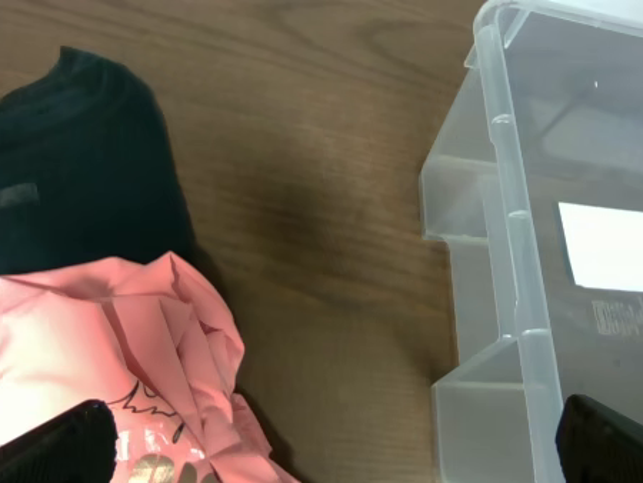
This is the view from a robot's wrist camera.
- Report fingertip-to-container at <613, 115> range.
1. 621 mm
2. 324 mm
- 2
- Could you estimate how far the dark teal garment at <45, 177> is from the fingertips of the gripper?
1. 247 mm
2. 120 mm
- 1
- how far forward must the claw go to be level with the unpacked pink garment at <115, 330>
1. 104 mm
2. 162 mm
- 1
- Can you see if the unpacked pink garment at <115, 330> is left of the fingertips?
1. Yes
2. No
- 1
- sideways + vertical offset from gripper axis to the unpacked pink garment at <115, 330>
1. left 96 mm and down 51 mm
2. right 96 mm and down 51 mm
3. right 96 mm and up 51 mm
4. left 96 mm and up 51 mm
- 1
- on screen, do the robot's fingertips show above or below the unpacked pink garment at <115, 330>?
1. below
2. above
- 1
